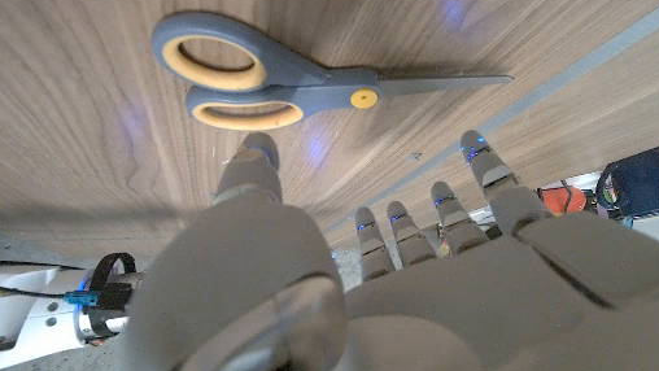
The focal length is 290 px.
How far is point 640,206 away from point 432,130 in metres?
0.431

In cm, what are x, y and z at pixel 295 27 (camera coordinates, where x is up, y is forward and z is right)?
(7.0, 14.3, -1.6)

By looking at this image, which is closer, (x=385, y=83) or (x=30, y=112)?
(x=385, y=83)

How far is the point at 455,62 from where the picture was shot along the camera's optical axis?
165 mm

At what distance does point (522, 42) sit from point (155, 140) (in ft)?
0.855

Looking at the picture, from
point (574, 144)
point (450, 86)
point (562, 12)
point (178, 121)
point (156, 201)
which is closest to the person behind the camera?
point (562, 12)

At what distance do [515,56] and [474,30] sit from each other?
0.040m

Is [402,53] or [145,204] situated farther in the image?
[145,204]

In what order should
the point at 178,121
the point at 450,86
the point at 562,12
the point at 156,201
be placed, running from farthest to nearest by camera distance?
the point at 156,201
the point at 178,121
the point at 450,86
the point at 562,12

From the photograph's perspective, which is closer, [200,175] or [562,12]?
[562,12]

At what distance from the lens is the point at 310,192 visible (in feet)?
1.236

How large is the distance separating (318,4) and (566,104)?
0.688 ft

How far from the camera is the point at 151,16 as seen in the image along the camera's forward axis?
13.8 centimetres

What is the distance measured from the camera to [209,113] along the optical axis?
0.202 metres

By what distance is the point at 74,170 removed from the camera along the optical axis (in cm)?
28.4

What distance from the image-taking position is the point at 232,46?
0.151m

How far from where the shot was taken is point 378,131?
23.9 centimetres

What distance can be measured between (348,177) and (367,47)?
18.7cm

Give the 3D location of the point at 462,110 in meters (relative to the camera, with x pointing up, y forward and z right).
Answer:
(0.053, 0.213, 0.104)

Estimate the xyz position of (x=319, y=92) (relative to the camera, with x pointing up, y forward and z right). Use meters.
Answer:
(0.051, 0.175, -0.005)

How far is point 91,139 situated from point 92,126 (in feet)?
0.071

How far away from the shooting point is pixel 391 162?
29.9 cm

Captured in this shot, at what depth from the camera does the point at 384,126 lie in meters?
0.231
